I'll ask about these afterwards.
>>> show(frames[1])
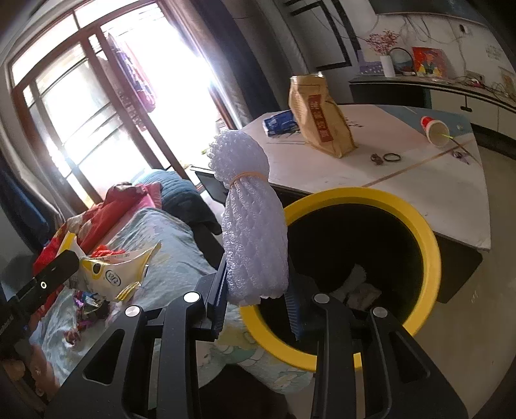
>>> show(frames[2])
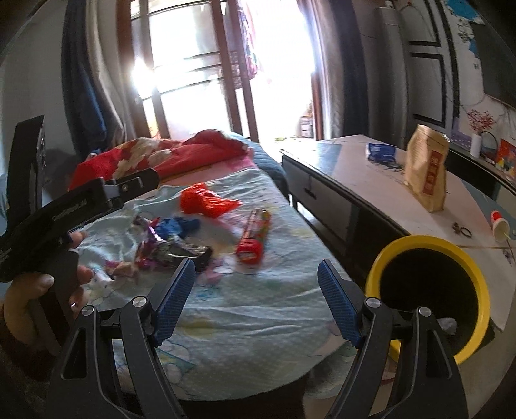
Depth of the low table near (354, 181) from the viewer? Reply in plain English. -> Somewhere near 0.687 m.
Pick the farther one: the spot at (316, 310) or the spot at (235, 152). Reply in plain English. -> That's the spot at (235, 152).
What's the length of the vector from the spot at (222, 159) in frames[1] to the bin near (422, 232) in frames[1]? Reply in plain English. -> About 0.248 m, straight-line.
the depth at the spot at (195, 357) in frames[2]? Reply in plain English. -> Roughly 0.152 m from the viewpoint.
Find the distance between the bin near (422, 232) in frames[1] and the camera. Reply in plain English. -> Looks like 0.184 m.
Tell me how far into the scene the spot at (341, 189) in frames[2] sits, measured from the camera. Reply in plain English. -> I'd estimate 0.680 m.
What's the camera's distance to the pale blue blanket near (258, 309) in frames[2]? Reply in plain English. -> Its depth is about 0.195 m.
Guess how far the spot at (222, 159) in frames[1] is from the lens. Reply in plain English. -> Roughly 0.139 m from the viewpoint.
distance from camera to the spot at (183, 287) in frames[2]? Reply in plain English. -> 0.096 m from the camera.
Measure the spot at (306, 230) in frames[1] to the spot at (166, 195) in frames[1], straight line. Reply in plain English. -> Looks like 0.672 m.
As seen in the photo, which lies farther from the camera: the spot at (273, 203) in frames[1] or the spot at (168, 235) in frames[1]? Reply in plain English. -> The farther one is the spot at (168, 235) in frames[1].
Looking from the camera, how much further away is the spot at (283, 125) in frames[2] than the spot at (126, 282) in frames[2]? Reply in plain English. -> Roughly 2.508 m farther from the camera.
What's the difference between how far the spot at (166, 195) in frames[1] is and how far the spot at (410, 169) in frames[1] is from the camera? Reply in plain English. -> About 0.425 m further away.
